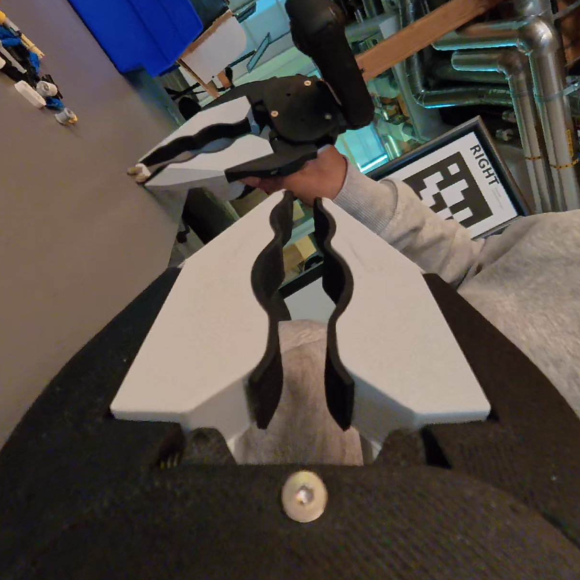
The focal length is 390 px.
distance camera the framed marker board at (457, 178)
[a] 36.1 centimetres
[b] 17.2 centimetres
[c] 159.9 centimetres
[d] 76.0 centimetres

d

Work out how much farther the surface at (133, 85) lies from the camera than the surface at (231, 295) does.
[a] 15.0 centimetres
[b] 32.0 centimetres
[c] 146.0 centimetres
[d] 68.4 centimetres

b

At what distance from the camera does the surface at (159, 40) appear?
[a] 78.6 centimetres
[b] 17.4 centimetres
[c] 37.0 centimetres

c

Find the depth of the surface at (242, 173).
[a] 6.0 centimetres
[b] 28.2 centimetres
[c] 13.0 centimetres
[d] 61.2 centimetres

b

